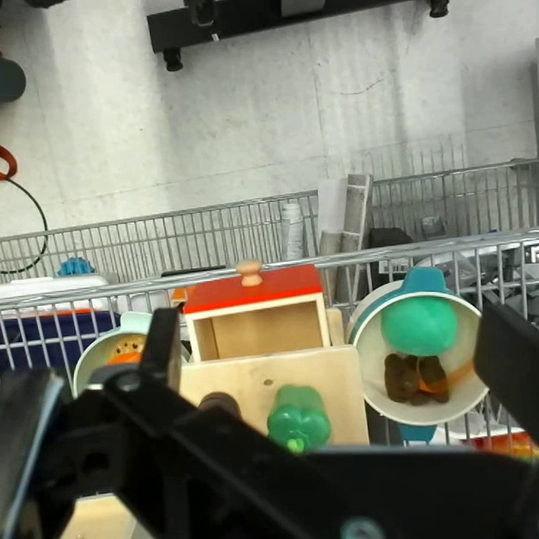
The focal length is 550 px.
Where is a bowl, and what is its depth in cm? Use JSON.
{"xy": [424, 285], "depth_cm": 46.8}
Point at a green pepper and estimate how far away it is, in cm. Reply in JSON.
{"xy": [298, 421], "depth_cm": 38.9}
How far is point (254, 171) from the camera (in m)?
1.224
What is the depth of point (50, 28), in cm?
118.7
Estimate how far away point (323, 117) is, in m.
1.184
